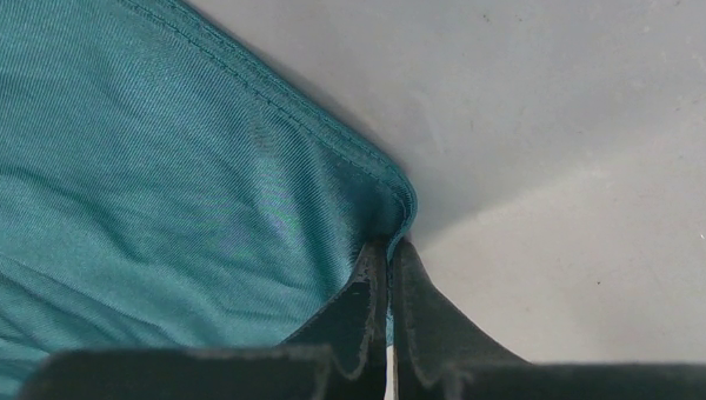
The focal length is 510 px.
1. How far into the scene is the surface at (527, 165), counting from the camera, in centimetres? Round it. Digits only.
12
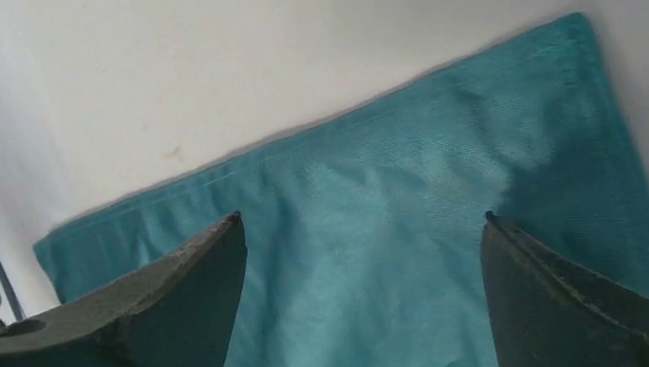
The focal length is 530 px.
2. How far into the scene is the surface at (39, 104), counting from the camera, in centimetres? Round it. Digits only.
39
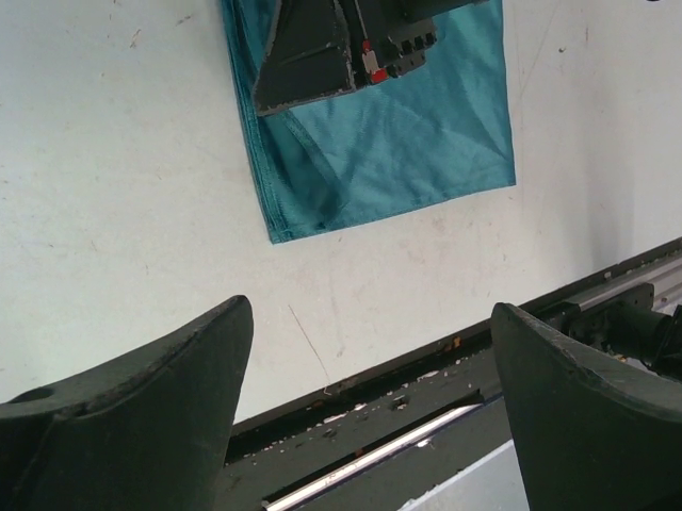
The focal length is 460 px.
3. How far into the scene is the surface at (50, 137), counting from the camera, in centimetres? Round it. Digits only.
25
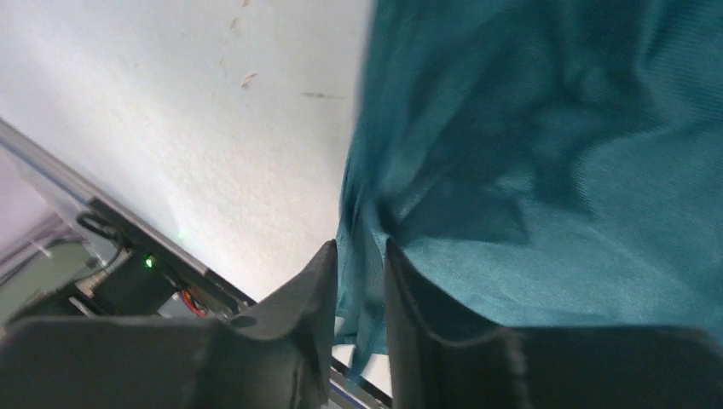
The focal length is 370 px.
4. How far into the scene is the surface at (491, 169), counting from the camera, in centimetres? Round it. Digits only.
10
